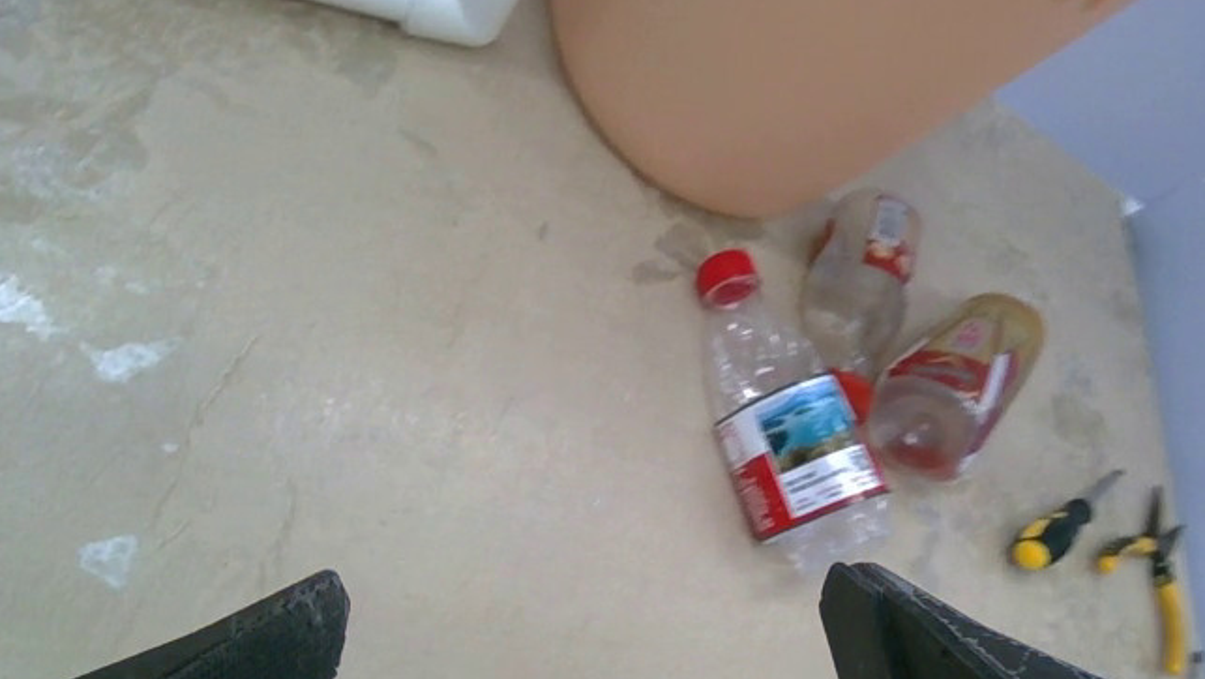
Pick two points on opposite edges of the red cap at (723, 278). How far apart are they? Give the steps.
Real size ≈ 3.1 cm
Edge pixels: (698, 291), (751, 264)
Size in pixels = √((751 - 698)² + (291 - 264)²) = 59 px
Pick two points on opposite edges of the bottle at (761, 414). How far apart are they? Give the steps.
Real size ≈ 6.4 cm
Edge pixels: (718, 434), (836, 380)
Size in pixels = √((836 - 718)² + (434 - 380)²) = 130 px
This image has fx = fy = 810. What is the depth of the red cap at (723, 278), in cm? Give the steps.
Distance from the camera = focal length · real size / size in pixels = 810 · 3.1 / 59 = 42.6 cm
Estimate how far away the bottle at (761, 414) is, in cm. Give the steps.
Distance from the camera = focal length · real size / size in pixels = 810 · 6.4 / 130 = 39.9 cm
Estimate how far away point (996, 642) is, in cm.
10.5
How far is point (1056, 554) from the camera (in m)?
0.529
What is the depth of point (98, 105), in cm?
29.5
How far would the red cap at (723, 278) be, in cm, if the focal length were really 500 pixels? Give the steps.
Distance from the camera = focal length · real size / size in pixels = 500 · 3.1 / 59 = 26.3 cm
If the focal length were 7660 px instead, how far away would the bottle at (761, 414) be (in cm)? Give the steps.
Distance from the camera = focal length · real size / size in pixels = 7660 · 6.4 / 130 = 377.1 cm
